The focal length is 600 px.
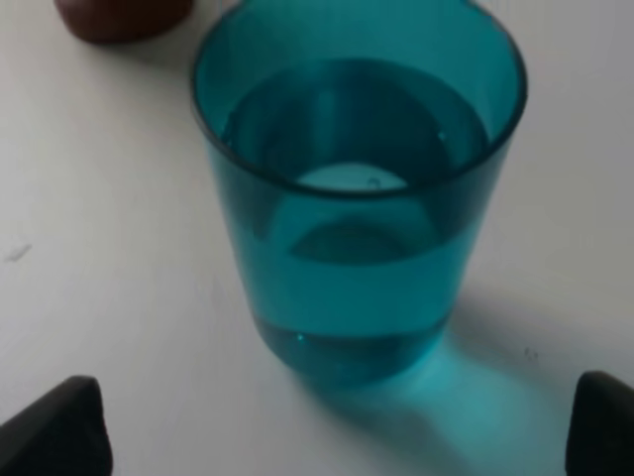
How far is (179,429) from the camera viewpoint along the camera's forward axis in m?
0.189

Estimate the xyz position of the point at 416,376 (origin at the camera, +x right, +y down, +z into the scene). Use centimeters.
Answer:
(3.2, 4.5, 20.0)

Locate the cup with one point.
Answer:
(358, 199)

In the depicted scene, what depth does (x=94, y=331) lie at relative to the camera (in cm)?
20.9

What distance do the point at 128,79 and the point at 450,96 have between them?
180 mm

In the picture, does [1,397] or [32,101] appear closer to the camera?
[1,397]

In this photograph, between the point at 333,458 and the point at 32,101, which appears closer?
the point at 333,458

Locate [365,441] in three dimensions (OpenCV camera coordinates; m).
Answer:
(0.014, 0.063, 0.188)

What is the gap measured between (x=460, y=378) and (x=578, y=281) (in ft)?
0.205

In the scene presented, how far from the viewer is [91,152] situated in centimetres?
25.9

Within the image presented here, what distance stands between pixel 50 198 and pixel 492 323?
177 millimetres

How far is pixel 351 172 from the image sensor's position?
0.190 meters

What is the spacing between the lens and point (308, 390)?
0.197m

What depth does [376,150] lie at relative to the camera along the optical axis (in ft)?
0.602

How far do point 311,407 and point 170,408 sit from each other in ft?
0.147

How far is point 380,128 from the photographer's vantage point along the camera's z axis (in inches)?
6.98

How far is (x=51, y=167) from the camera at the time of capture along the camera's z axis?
254 millimetres
